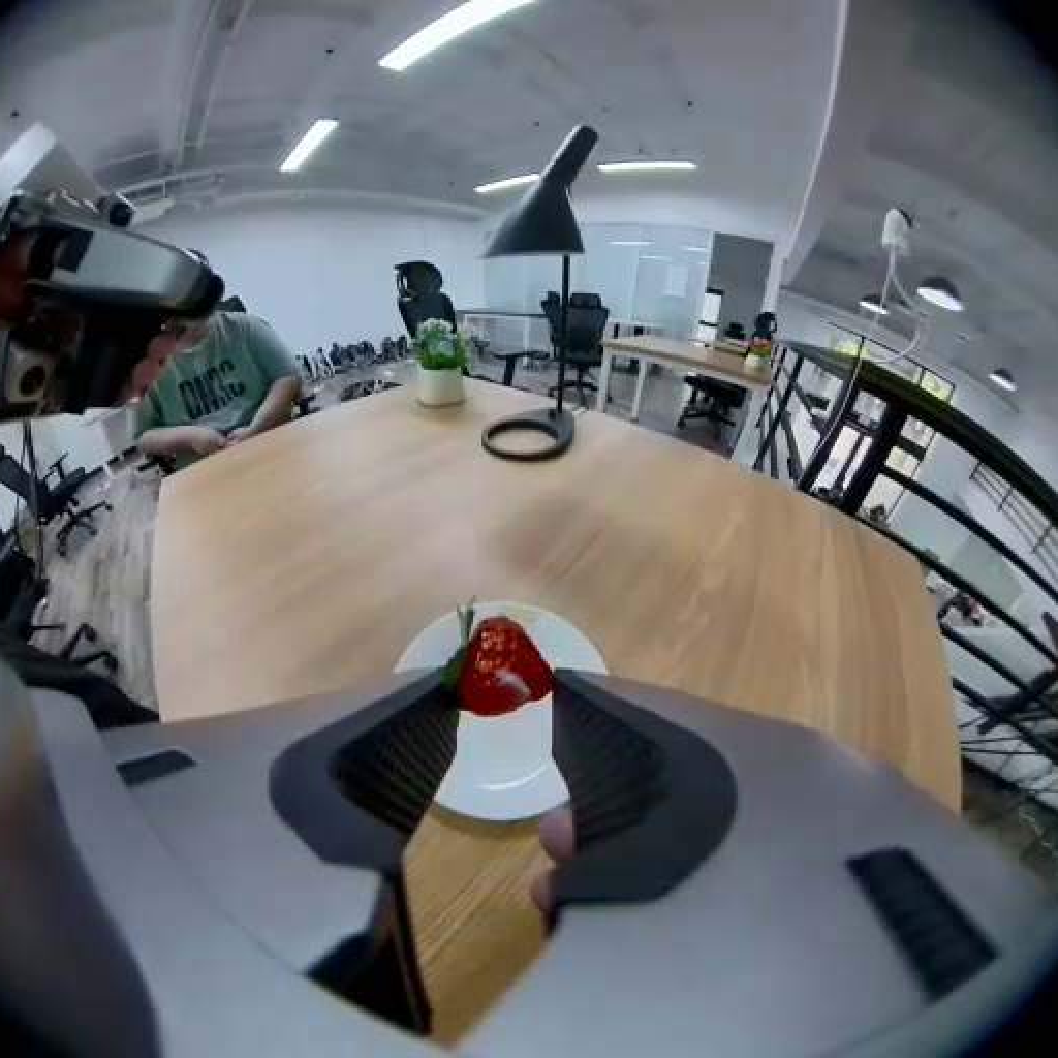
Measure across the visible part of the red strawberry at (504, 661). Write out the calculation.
Real size ≈ 2.9 cm
Edges: (488, 716), (516, 623)
Size in pixels = √((516 - 488)² + (716 - 623)²) = 97 px
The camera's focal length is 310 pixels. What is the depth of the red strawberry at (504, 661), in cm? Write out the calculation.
Distance from the camera = focal length × real size / size in pixels = 310 × 2.9 / 97 = 9.3 cm
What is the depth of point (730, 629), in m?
0.239
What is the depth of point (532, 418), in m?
0.558
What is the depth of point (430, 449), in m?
0.493
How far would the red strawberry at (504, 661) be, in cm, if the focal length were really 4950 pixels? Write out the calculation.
Distance from the camera = focal length × real size / size in pixels = 4950 × 2.9 / 97 = 148.0 cm
